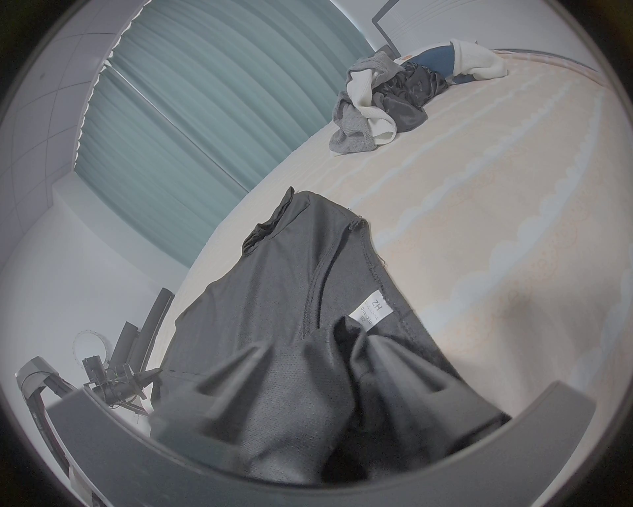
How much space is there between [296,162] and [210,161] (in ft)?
4.290

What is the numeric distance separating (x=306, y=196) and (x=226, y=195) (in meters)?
1.699

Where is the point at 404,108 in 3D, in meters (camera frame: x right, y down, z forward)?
(0.143, -0.236, 0.208)

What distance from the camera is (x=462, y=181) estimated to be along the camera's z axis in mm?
112

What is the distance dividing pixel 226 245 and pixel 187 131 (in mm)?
1550

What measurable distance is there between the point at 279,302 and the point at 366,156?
26.1cm

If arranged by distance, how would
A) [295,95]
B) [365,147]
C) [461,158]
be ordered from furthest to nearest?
[295,95] > [365,147] > [461,158]

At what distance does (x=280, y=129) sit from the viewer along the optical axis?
1.287m

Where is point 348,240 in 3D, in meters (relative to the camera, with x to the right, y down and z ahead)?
(0.031, -0.013, 0.161)

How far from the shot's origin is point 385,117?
0.227 meters

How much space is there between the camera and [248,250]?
0.332 metres

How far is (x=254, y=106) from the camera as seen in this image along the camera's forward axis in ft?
3.754

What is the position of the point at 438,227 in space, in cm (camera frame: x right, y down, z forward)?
(9.0, -1.9, 10.9)

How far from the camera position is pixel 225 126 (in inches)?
47.78

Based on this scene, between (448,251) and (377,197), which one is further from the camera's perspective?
(377,197)

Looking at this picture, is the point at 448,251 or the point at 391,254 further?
the point at 391,254

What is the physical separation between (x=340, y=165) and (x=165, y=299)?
263.5cm

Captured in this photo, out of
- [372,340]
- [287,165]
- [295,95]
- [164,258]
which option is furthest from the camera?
[164,258]

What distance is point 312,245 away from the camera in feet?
0.597

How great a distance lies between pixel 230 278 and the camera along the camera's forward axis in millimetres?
321

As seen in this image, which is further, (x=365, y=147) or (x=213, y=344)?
(x=365, y=147)

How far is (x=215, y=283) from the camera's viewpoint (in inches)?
14.72

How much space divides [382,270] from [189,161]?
204.1 cm
